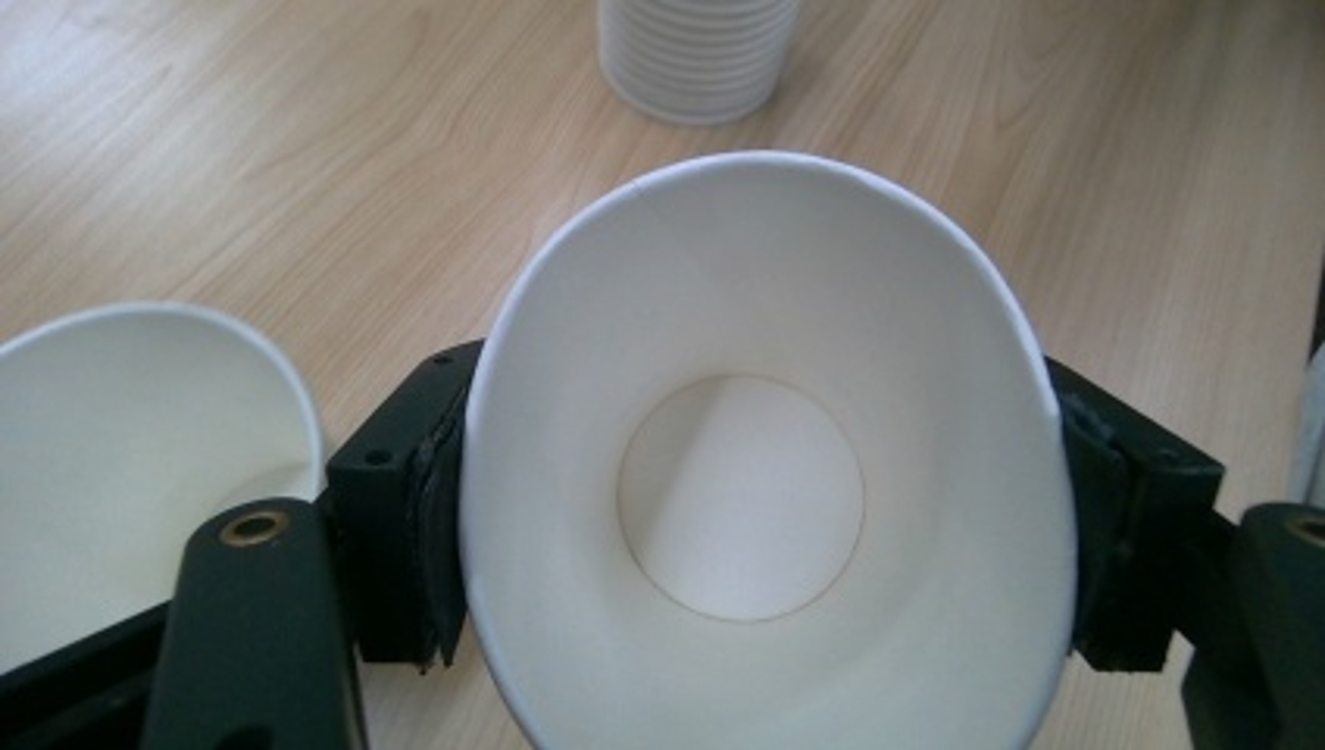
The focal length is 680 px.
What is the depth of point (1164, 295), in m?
0.242
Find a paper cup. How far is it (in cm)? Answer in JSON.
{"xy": [767, 470], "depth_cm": 13.5}
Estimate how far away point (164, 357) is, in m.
0.134
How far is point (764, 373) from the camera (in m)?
0.134
